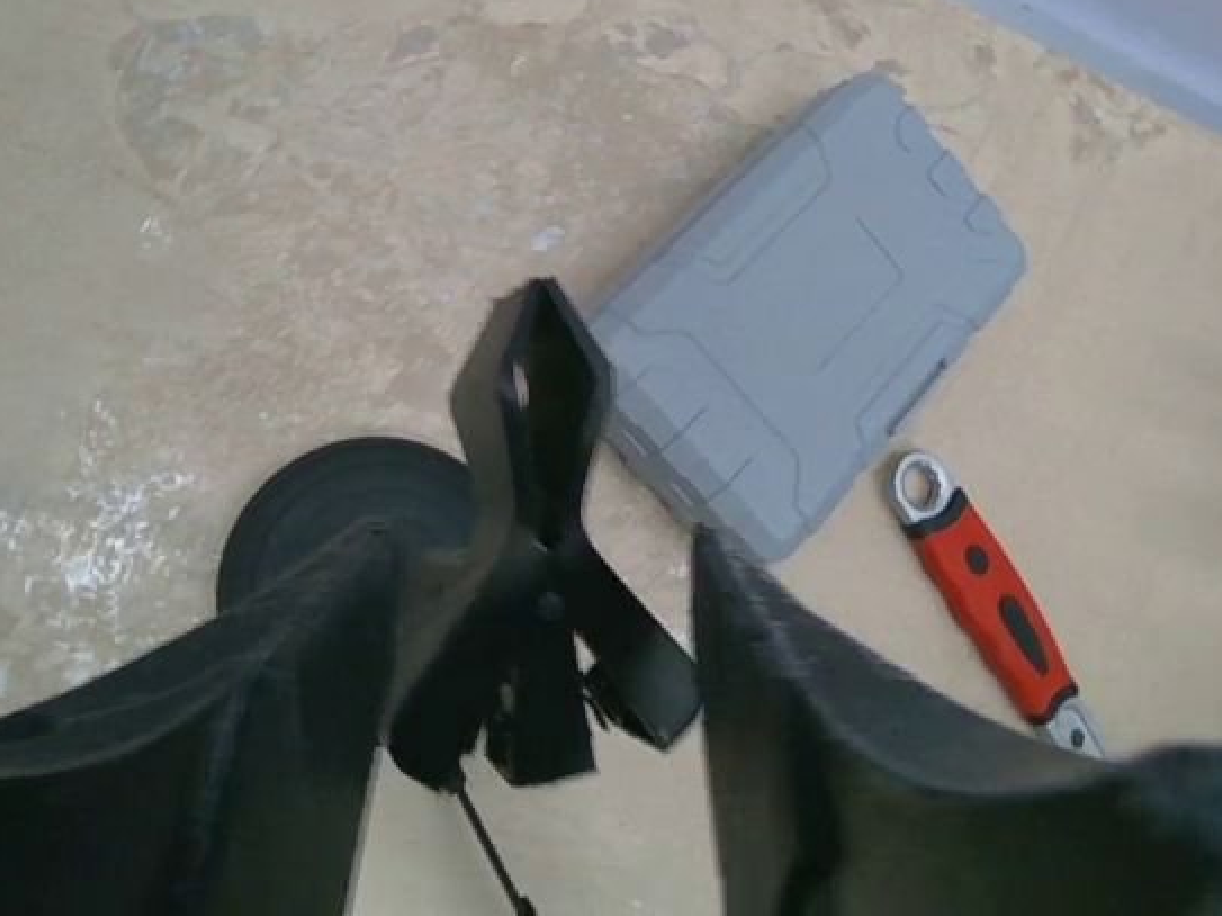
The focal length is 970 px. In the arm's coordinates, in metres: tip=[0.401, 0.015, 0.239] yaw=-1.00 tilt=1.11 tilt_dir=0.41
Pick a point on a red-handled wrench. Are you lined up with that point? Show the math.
Red-handled wrench: pixel (964, 557)
Spot straight below the gripper: (545, 542)
Offset right in the picture ≈ 0.255 m
Offset up in the picture ≈ 0.017 m
Picture right, in the arm's axes = (cos(yaw), sin(yaw)) = (cos(-1.00), sin(-1.00)) = (0.540, -0.841)
Picture up, in the arm's axes = (-sin(yaw), cos(yaw)) = (0.841, 0.540)
Move = offset right × picture right + offset up × picture up = 0.255 × (0.540, -0.841) + 0.017 × (0.841, 0.540) = (0.152, -0.205) m
New position = tip + move = (0.401, 0.015) + (0.152, -0.205) = (0.553, -0.190) m
Distance to move = √(0.152² + (-0.205)²) = 0.255 m
Lined up (within 0.02 m)? 0.255 ≥ 0.02, so no
